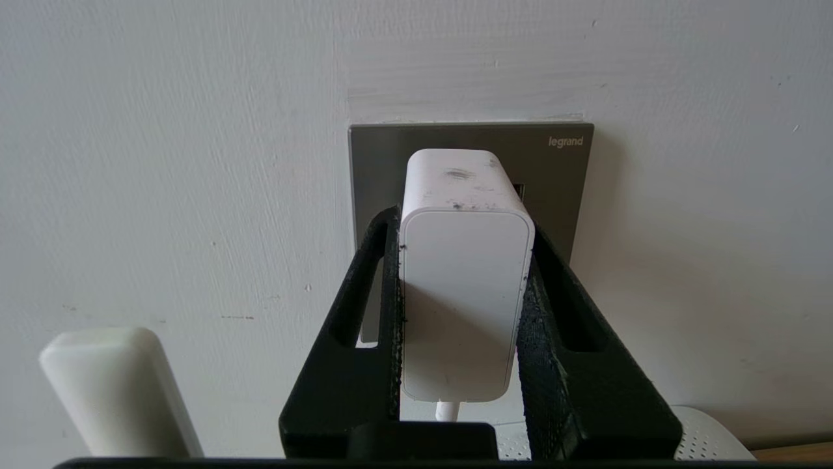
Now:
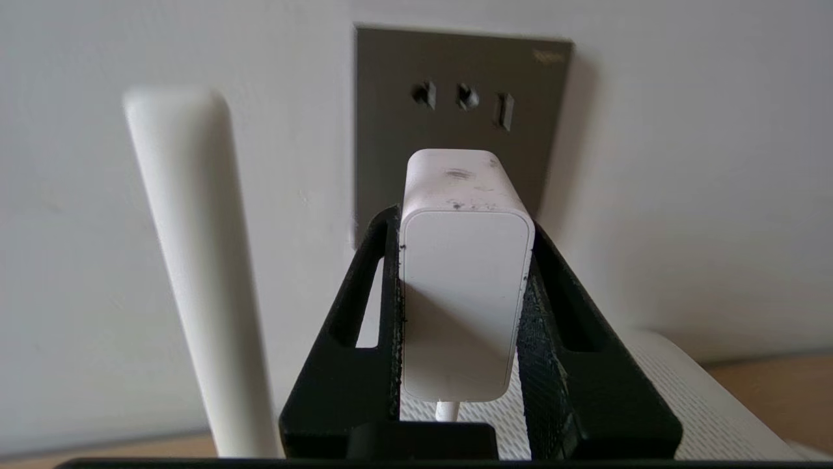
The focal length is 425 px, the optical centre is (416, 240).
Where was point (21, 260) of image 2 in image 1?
[34, 354]
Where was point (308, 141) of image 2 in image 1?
[310, 235]
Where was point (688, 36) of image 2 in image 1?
[730, 108]
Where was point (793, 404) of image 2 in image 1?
out of view
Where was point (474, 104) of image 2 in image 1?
hidden
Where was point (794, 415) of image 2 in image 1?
out of view
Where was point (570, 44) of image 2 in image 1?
[590, 127]
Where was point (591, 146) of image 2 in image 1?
[618, 226]
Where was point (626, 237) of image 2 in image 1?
[661, 315]
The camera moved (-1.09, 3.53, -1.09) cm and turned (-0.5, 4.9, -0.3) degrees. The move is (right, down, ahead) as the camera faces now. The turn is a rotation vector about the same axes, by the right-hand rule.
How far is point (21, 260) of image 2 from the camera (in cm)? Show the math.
In image 1: (34, 354)
Lens distortion: small
With the camera's turn undone = (34, 354) rotated by (0.5, -4.9, 0.3) degrees = (-37, 358)
Disparity in y = 358 - 260 = 98 px
Pixels from centre = 358 - 240 = 118 px
Depth = (focal length * move down - pixels from centre * move ahead) / disparity = (425 * 3.53 - 118 * (-1.09)) / 98 = (1500.25 - (-128.62)) / 98 = 1628.87 / 98 = 16.6 cm
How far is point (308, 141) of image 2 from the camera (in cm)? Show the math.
In image 1: (310, 235)
Lens distortion: small
With the camera's turn undone = (310, 235) rotated by (0.5, -4.9, 0.3) degrees = (270, 230)
Disparity in y = 230 - 141 = 89 px
Pixels from centre = 230 - 240 = -10 px
Depth = (focal length * move down - pixels from centre * move ahead) / disparity = (425 * 3.53 - (-10) * (-1.09)) / 89 = (1500.25 - 10.9) / 89 = 1489.35 / 89 = 16.7 cm
